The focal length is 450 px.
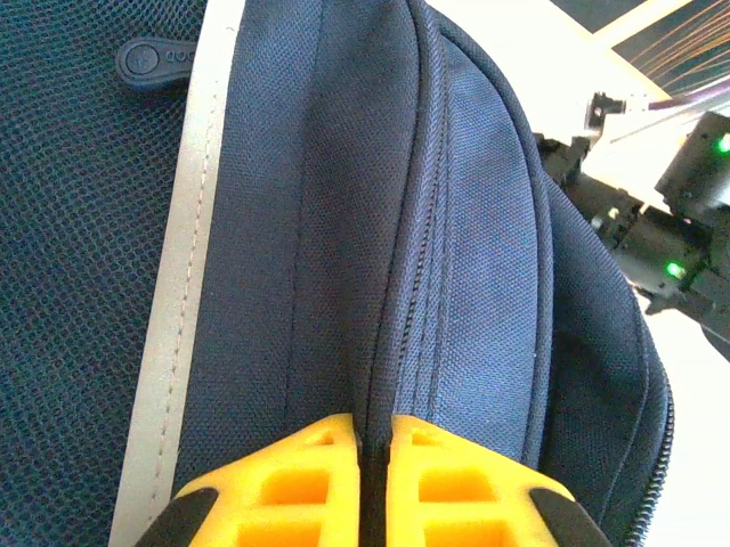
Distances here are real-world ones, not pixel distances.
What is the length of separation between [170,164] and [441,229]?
81 mm

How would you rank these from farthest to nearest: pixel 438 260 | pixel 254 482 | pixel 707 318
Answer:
1. pixel 707 318
2. pixel 438 260
3. pixel 254 482

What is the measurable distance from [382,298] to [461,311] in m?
0.020

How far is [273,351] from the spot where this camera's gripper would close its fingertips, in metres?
0.029

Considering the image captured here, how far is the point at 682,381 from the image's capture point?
0.638 metres

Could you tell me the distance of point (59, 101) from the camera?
0.128 m

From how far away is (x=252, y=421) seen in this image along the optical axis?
101 mm

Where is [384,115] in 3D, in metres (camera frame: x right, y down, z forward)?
(0.005, -0.033, 0.093)

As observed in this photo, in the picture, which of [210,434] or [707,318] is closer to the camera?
[210,434]

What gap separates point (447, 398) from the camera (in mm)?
93

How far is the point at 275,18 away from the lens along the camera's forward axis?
0.114m

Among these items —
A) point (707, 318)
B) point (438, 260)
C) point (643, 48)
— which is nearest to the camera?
point (438, 260)

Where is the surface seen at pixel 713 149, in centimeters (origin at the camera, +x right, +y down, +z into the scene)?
(22.5, -8.1, 28.7)

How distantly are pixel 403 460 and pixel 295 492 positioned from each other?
18mm

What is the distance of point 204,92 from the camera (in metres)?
0.120

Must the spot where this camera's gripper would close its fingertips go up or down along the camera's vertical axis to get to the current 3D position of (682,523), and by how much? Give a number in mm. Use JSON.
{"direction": "down", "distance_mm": 313}

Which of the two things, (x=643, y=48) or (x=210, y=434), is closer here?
(x=210, y=434)

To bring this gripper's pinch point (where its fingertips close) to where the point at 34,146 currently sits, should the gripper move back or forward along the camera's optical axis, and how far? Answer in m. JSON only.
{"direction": "forward", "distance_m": 0.030}

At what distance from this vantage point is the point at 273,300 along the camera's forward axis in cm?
10.5

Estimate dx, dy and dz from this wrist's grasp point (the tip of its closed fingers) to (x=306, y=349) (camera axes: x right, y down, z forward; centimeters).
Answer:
(-1.4, -1.8, 0.6)

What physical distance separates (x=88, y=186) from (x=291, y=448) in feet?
0.311

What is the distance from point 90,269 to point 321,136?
0.227 feet

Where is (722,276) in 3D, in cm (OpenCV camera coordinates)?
(22.9, 0.0, 28.4)

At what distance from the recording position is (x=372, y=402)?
82 millimetres

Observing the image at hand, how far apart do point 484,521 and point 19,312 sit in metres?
0.120

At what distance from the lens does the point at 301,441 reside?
7.9 centimetres
